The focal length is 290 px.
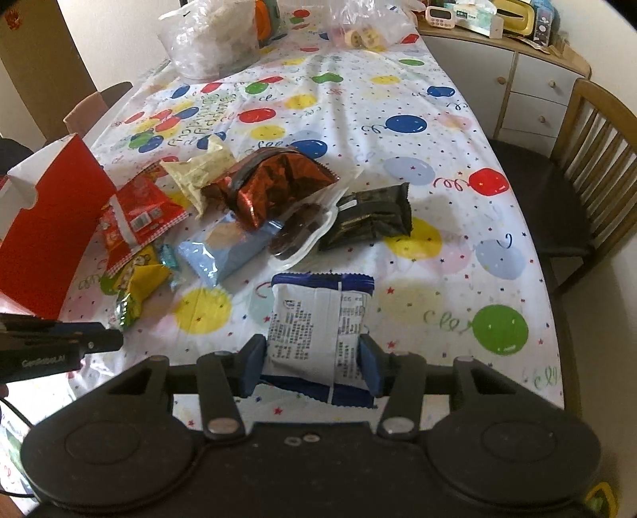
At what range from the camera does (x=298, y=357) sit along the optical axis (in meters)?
0.13

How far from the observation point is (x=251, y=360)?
106mm

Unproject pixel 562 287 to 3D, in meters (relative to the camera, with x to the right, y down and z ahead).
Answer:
(0.764, 0.050, 0.665)

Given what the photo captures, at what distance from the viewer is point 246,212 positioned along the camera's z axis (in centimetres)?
20.7

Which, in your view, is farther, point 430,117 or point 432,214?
point 430,117

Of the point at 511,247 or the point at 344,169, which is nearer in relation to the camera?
the point at 511,247

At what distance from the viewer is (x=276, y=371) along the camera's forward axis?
0.418ft

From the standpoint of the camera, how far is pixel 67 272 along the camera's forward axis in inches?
9.61

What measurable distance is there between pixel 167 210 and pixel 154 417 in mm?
235

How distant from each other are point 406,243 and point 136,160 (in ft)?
1.22

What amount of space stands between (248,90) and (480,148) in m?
0.34

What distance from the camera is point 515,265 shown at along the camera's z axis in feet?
0.63

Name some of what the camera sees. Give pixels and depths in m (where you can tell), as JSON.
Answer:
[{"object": "black packet", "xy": [370, 219], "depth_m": 0.202}, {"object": "brown foil bag", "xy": [275, 183], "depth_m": 0.213}, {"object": "wooden chair", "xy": [589, 167]}, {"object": "cabinet", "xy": [517, 75], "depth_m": 0.503}]

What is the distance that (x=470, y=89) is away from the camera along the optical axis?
58.5 centimetres

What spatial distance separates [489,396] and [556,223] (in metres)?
0.75

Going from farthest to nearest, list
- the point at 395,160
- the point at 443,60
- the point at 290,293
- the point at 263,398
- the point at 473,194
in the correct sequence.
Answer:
the point at 443,60
the point at 395,160
the point at 473,194
the point at 263,398
the point at 290,293

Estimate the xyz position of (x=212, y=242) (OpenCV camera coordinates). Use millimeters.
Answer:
(-75, -21, 216)

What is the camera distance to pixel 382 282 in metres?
0.20
